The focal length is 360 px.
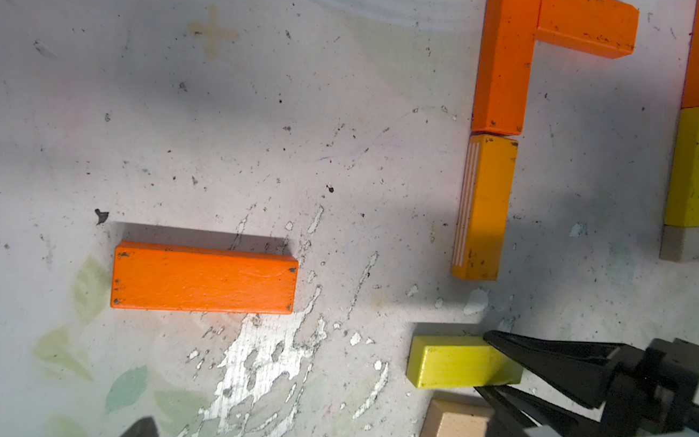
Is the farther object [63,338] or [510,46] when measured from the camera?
[510,46]

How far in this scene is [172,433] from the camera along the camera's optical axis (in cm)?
19.3

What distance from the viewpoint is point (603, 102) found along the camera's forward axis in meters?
0.28

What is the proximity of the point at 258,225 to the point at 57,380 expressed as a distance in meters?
0.12

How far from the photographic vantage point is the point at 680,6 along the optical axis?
11.78 inches

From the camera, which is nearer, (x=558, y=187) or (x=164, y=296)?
(x=164, y=296)

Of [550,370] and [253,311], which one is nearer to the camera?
[253,311]

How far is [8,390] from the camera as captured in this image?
6.30 inches

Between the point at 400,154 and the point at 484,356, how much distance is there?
0.14m

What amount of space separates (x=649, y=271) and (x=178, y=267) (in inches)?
14.83

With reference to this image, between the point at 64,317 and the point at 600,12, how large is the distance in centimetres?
35.7

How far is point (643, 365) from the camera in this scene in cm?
21.3

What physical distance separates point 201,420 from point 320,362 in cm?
7.3

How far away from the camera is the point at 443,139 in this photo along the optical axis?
234mm

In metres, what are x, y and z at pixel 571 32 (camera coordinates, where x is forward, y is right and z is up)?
(0.244, 0.140, 0.111)

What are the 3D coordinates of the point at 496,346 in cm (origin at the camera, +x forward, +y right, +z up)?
(25.1, 9.7, -8.0)

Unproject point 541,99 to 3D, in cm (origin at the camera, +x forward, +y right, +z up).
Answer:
(26.0, 13.0, 7.6)

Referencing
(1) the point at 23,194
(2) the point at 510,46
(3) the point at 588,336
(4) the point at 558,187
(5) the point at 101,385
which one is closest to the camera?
(1) the point at 23,194

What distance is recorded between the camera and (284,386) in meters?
0.21

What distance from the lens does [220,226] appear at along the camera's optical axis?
18.8 centimetres

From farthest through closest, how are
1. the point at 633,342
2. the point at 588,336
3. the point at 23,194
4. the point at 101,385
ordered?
1. the point at 633,342
2. the point at 588,336
3. the point at 101,385
4. the point at 23,194

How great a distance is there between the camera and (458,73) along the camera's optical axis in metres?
0.23

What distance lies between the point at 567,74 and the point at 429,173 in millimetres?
126
